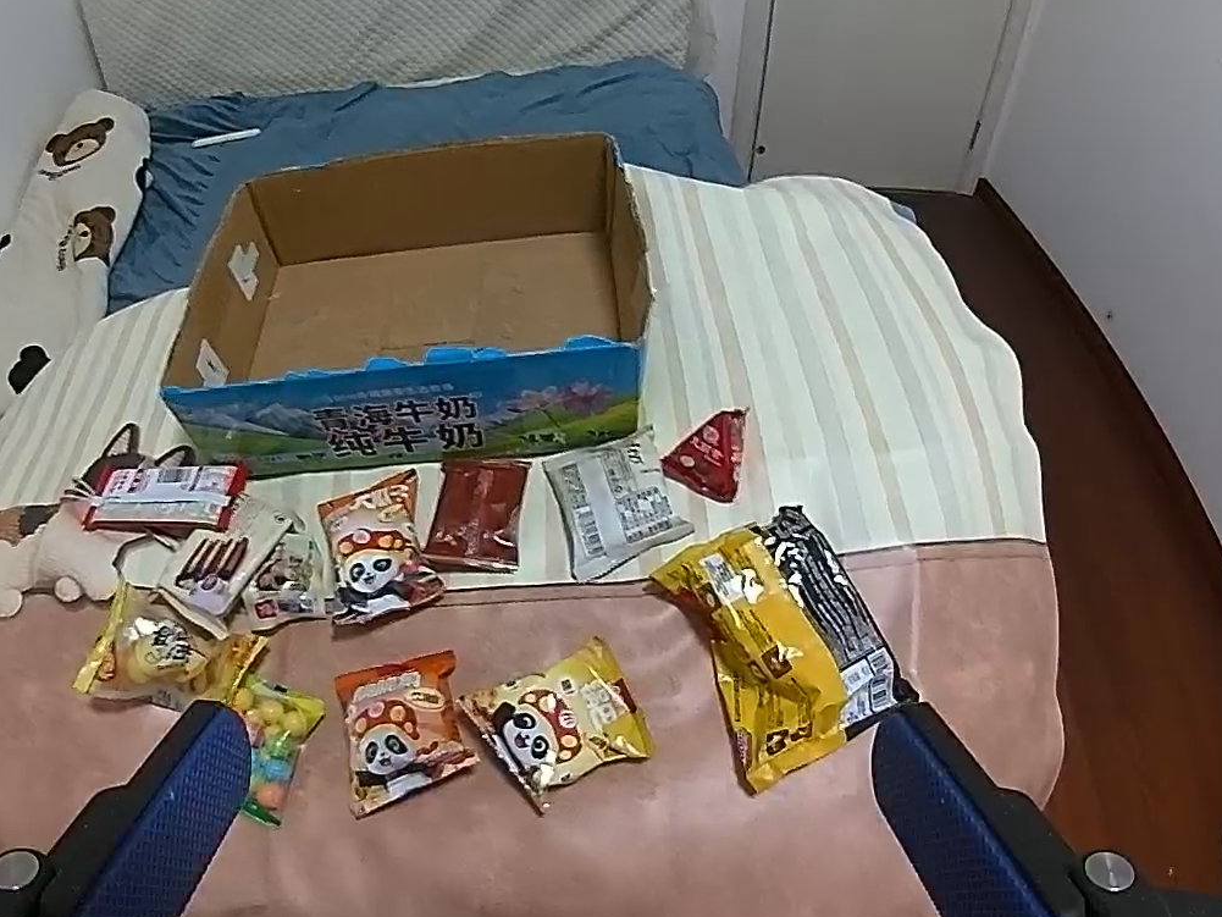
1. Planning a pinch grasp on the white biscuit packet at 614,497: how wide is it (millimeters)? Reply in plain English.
A gripper closing on the white biscuit packet at 614,497 needs an opening of about 70 millimeters.
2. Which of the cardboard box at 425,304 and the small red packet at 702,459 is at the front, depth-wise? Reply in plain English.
In the depth comparison of the cardboard box at 425,304 and the small red packet at 702,459, the closer one is the small red packet.
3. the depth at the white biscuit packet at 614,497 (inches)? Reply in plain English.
The range from the camera to the white biscuit packet at 614,497 is 19.8 inches.
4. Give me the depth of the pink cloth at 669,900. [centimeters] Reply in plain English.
The pink cloth at 669,900 appears at a camera distance of 39.2 centimeters.
